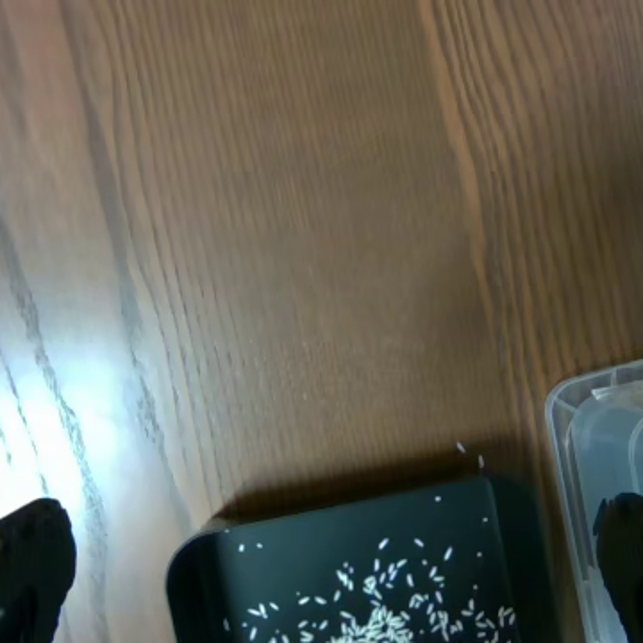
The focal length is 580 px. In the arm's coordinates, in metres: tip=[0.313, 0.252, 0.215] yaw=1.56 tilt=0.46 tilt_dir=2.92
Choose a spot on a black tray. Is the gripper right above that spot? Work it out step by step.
Black tray: at (290, 572)
Spot straight below the gripper: (285, 381)
Gap right in the picture ≈ 0.004 m
Gap up in the picture ≈ -0.105 m
Picture right, in the arm's axes = (cos(yaw), sin(yaw)) = (cos(1.56), sin(1.56)) = (0.011, 1.000)
Picture up, in the arm's axes = (-sin(yaw), cos(yaw)) = (-1.000, 0.011)
Move = gap right * picture right + gap up * picture up = 0.004 * (0.011, 1.000) + (-0.105) * (-1.000, 0.011) = (0.105, 0.003) m
Goal = tip + move = (0.313, 0.252) + (0.105, 0.003) = (0.418, 0.255) m
Length of the move = sqrt(0.105^2 + 0.003^2) = 0.105 m
Lined up (within 0.02 m)? 0.105 >= 0.02, so no
